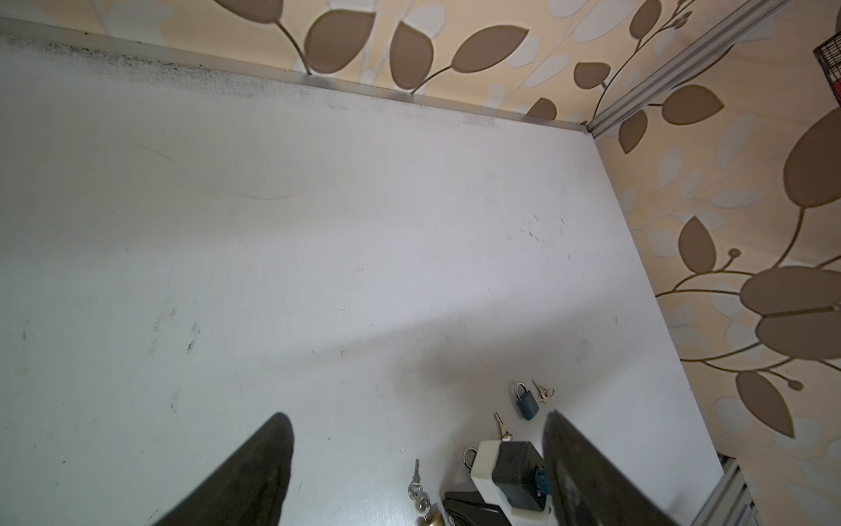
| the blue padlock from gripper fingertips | 339 mm |
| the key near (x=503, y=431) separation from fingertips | 322 mm |
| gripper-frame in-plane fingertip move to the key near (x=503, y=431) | right 106 mm, down 249 mm |
